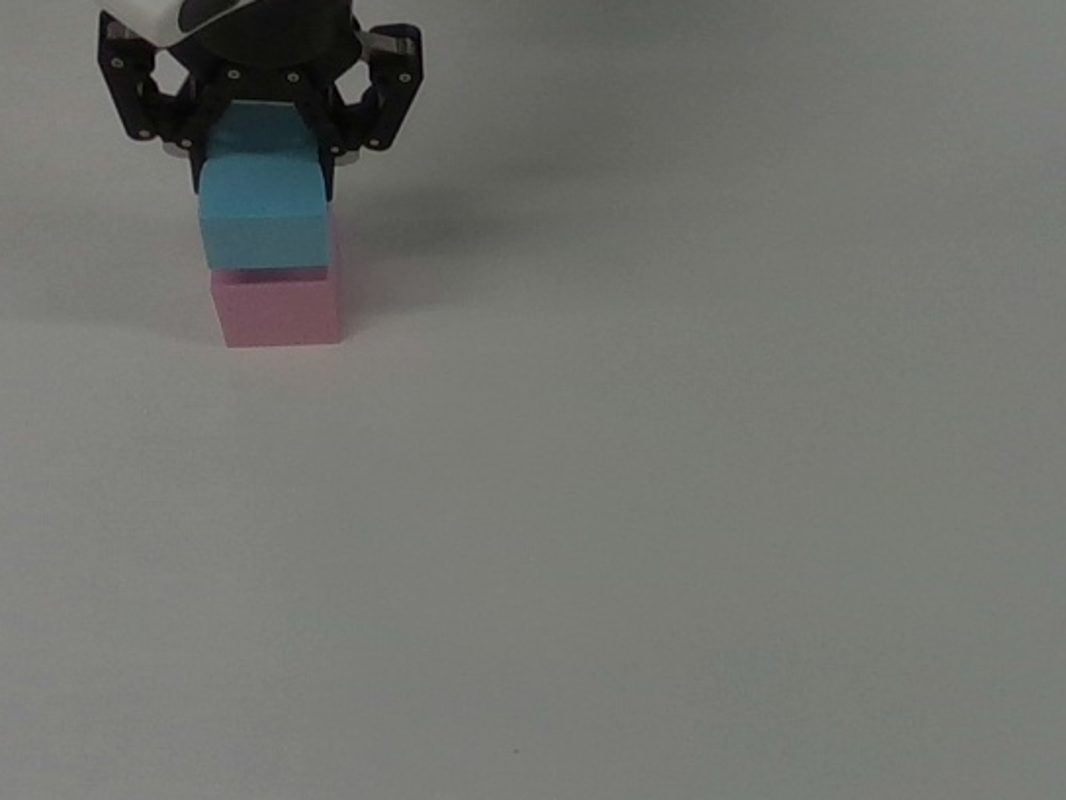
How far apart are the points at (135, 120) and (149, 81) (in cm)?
2.1
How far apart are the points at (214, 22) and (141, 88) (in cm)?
7.6
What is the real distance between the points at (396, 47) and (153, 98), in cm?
11.7
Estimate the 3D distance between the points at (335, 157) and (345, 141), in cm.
1.9
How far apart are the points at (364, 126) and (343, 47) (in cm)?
5.8
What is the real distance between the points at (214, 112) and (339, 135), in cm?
5.9
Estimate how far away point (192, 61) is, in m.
0.755
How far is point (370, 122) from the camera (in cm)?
79.9
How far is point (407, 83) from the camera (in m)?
0.776
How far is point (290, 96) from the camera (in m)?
0.771
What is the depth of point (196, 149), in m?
0.808
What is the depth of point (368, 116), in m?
0.809
